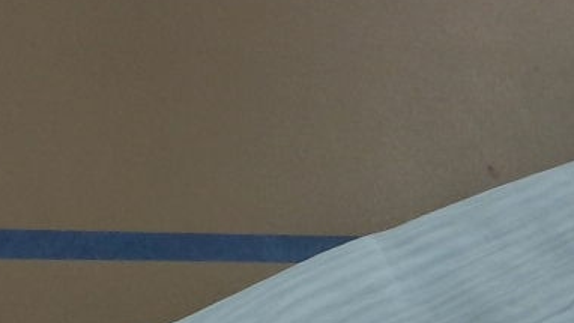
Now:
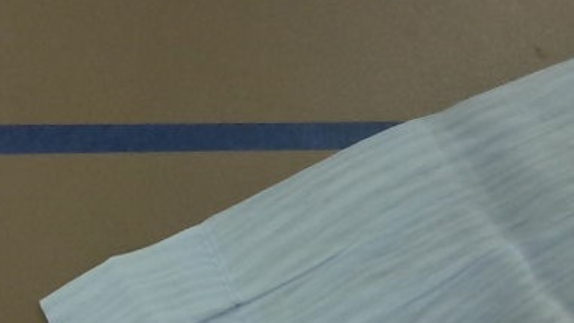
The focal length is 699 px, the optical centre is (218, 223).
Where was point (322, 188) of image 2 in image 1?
[274, 303]
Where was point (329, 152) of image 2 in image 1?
[284, 266]
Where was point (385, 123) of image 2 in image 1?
[342, 238]
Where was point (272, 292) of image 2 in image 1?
out of view
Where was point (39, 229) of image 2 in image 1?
out of view
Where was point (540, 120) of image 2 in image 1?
[484, 241]
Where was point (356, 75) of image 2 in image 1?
[315, 189]
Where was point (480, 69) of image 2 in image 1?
[431, 187]
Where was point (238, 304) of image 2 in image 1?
out of view
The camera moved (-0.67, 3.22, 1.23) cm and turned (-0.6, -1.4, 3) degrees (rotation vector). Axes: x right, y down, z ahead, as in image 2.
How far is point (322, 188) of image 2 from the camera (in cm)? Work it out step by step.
Match in image 1: (274, 303)
Lens distortion: small
With the camera's turn undone = (274, 303) rotated by (0.6, 1.4, -3) degrees = (295, 292)
Shift in y = 292 - 188 = 104 px
Pixels from centre = 292 - 223 = 69 px
Depth = (focal length × move down - pixels from centre × move ahead) / shift = (699 × 3.22 - 69 × 1.23) / 104 = (2250.78 - 84.87) / 104 = 2165.91 / 104 = 20.8 cm
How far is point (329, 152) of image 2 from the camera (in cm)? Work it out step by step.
Match in image 1: (284, 266)
Lens distortion: small
With the camera's turn undone = (284, 266) rotated by (0.6, 1.4, -3) degrees = (303, 255)
Shift in y = 255 - 152 = 103 px
Pixels from centre = 255 - 223 = 32 px
Depth = (focal length × move down - pixels from centre × move ahead) / shift = (699 × 3.22 - 32 × 1.23) / 103 = (2250.78 - 39.36) / 103 = 2211.42 / 103 = 21.5 cm
